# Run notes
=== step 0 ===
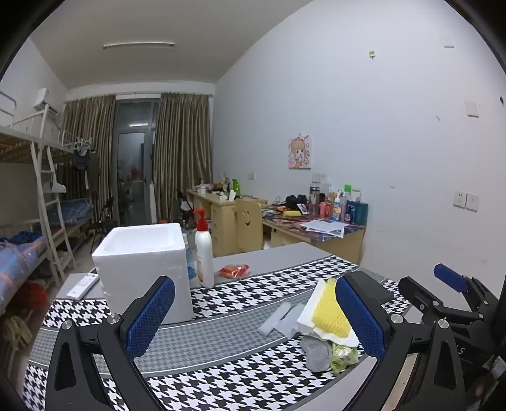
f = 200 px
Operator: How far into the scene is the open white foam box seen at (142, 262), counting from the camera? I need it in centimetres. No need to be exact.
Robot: 28 cm
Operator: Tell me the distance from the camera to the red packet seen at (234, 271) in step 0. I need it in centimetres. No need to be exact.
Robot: 52 cm
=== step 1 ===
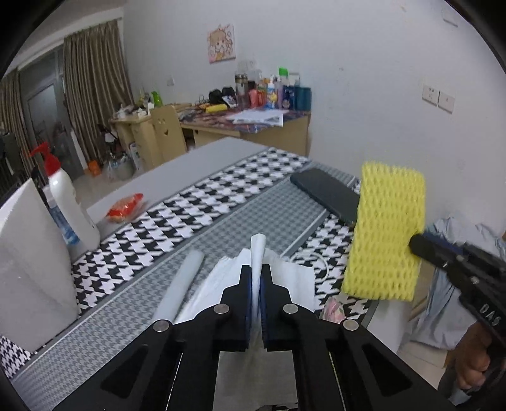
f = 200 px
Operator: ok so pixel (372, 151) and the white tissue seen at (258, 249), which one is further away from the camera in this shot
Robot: pixel (372, 151)
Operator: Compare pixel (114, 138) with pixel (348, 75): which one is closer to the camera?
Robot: pixel (348, 75)
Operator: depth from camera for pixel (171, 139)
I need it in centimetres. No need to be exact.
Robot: 100 cm
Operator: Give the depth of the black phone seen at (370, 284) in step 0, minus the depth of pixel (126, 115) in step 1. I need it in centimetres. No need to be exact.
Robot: -138 cm
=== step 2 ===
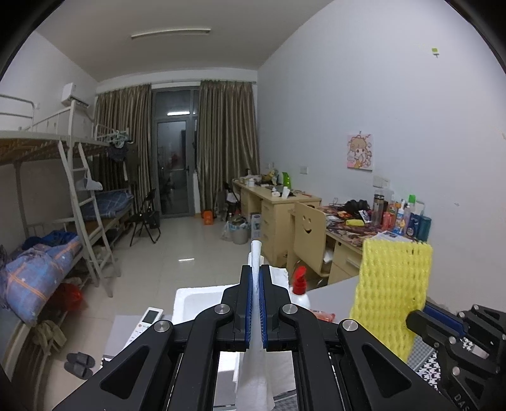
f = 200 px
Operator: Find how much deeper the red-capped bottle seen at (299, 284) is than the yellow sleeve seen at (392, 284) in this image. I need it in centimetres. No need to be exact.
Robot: 22 cm
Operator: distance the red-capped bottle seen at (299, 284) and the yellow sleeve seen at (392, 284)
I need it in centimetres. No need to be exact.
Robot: 23 cm
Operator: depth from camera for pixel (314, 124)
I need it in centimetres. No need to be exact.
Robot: 194 cm
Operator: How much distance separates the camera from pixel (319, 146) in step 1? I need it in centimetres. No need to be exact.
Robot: 107 cm
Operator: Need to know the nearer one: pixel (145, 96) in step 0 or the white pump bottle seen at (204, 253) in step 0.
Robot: the white pump bottle seen at (204, 253) in step 0
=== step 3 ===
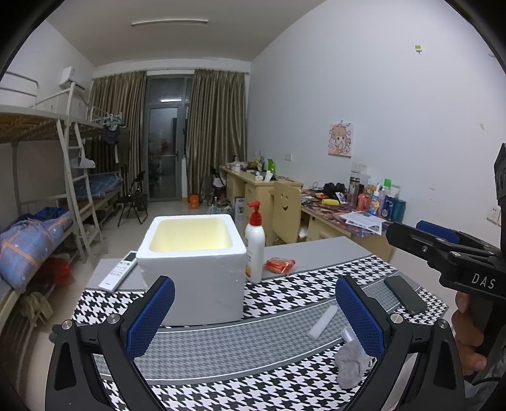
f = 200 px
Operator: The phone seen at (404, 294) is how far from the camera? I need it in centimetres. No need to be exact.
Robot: 39 cm
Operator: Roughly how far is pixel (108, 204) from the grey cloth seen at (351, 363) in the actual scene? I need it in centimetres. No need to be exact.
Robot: 352 cm
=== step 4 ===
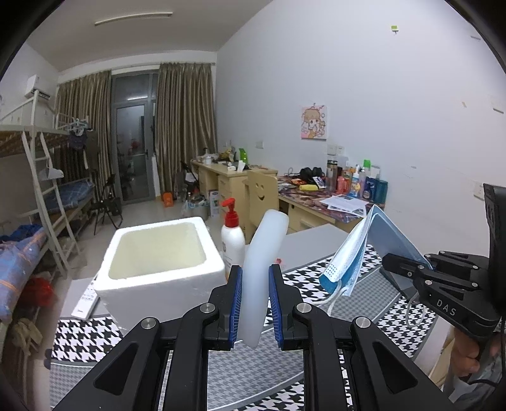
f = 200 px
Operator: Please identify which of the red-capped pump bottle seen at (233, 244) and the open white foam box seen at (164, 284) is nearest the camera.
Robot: the open white foam box
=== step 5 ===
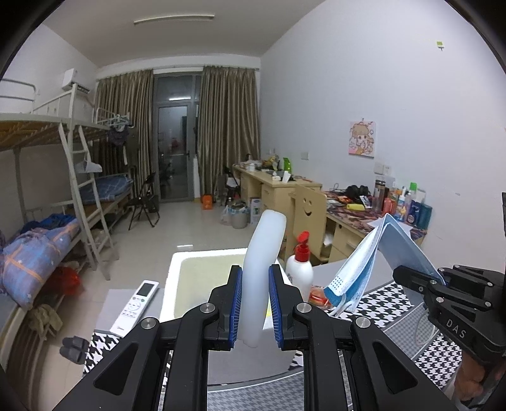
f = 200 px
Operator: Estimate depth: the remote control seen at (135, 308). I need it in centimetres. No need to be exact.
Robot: 34 cm
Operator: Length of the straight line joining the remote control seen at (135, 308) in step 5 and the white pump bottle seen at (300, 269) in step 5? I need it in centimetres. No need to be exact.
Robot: 37 cm
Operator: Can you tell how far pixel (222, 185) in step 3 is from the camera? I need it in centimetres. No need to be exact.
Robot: 318 cm
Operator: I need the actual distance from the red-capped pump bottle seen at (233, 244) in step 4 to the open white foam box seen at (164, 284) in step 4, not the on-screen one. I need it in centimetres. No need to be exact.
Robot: 18 cm
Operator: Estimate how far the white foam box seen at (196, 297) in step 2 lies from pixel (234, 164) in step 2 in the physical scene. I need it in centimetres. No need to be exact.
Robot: 357 cm
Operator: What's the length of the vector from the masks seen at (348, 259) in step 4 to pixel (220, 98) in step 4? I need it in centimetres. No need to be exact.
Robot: 381 cm
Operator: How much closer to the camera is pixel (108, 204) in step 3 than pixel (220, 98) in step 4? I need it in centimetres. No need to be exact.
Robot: 52 cm
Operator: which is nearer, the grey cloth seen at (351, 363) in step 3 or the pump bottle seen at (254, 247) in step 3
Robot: the grey cloth
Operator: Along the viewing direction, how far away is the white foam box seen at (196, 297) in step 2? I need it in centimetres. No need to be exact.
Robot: 32 cm
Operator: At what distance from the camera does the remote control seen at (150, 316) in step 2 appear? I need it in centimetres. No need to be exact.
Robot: 41 cm
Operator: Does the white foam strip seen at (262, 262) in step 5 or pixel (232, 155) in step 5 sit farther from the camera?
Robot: pixel (232, 155) in step 5
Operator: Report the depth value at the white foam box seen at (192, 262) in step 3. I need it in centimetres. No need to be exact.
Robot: 27 cm
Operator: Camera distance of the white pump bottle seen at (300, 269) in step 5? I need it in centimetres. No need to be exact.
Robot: 33 cm
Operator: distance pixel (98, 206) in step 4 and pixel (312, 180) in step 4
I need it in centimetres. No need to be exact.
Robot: 298 cm
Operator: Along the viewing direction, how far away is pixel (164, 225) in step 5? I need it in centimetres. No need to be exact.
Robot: 262 cm
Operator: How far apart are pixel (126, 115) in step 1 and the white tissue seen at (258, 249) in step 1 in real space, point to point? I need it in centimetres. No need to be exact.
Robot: 274 cm
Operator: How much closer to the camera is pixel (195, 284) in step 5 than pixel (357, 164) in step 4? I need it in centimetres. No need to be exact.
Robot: 85 cm
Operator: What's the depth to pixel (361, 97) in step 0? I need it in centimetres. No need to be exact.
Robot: 104 cm
